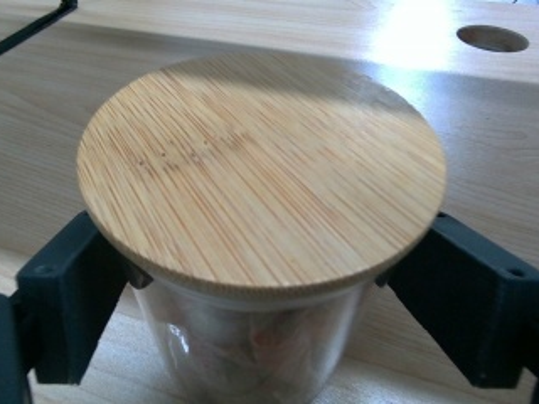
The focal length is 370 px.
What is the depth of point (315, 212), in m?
0.06
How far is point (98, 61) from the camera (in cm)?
29.8
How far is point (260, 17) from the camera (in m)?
0.35
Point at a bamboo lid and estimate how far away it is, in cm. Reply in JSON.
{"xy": [261, 165], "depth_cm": 7.2}
